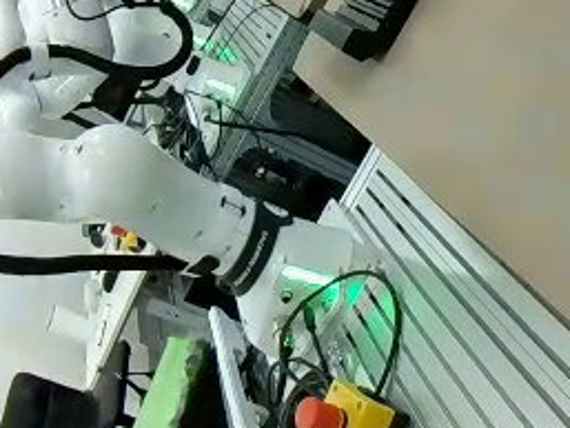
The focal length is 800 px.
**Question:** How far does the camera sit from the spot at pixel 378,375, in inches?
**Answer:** 35.5 inches or so.

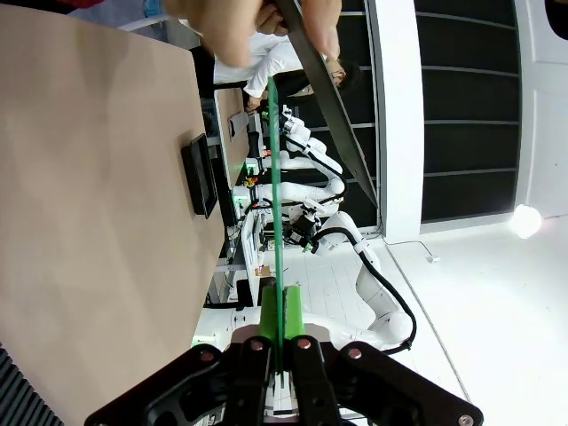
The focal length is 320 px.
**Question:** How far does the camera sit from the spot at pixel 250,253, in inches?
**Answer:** 86.7 inches or so.

